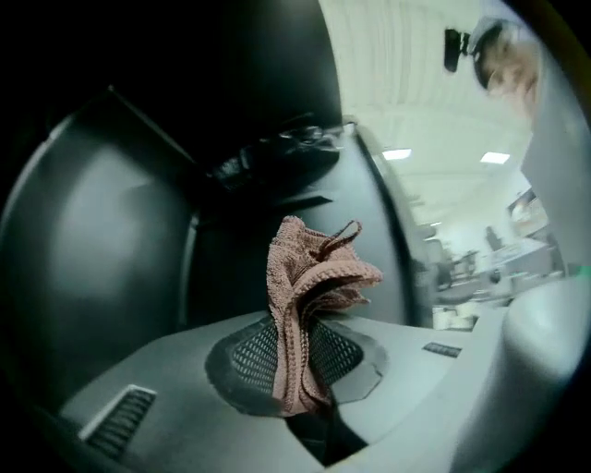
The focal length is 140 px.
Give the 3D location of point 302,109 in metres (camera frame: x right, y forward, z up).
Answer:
(0.010, 0.166, 0.186)

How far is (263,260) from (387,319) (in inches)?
6.41

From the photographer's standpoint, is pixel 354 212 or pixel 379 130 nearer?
pixel 354 212

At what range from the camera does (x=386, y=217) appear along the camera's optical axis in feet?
0.51

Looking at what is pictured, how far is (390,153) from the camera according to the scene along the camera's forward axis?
5.496ft

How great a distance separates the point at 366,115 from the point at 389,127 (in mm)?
470

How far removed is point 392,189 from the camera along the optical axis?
16.7 centimetres

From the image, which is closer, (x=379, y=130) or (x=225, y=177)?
(x=225, y=177)

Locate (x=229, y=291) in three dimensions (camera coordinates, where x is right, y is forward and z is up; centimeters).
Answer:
(-9.3, 17.9, -8.1)

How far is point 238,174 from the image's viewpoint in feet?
0.67

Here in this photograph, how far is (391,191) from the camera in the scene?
0.546ft

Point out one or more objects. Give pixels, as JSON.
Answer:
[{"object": "bunched pink cloth", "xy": [313, 282]}]

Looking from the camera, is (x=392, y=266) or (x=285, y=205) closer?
(x=392, y=266)

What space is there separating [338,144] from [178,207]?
303 millimetres

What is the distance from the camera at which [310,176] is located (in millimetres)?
195

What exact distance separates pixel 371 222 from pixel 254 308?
0.18 m

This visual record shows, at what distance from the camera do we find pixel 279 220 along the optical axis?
191 millimetres

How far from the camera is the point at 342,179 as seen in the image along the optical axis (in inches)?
7.23
